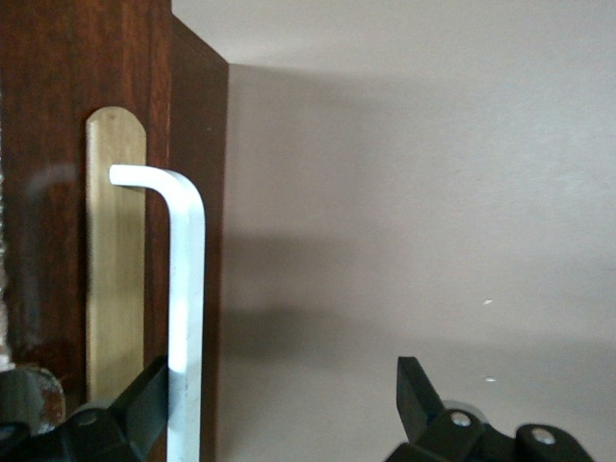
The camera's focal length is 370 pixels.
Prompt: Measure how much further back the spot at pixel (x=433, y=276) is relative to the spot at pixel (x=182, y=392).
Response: 12.3cm

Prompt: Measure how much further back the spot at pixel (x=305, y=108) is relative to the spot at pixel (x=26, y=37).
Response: 15.3cm

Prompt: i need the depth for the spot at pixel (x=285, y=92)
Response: 27.6cm

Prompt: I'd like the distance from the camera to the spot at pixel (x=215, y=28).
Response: 28.3cm

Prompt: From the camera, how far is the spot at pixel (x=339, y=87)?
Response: 26.7cm

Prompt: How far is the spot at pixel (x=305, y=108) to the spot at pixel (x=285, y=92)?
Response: 2.0cm

